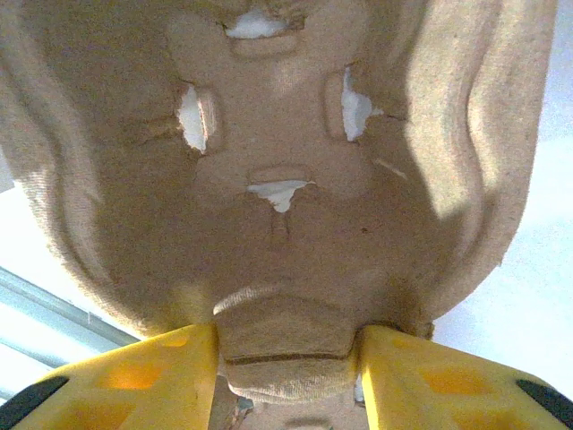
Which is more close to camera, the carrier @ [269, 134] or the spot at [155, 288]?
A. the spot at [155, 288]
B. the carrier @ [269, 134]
A. the spot at [155, 288]
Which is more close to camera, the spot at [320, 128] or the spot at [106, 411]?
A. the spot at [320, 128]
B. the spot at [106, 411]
B. the spot at [106, 411]
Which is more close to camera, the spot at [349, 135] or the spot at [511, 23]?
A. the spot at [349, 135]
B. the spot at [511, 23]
B. the spot at [511, 23]
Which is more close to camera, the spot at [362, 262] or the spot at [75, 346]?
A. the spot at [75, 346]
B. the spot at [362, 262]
B. the spot at [362, 262]
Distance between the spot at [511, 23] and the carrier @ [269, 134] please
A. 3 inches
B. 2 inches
A. 3 inches
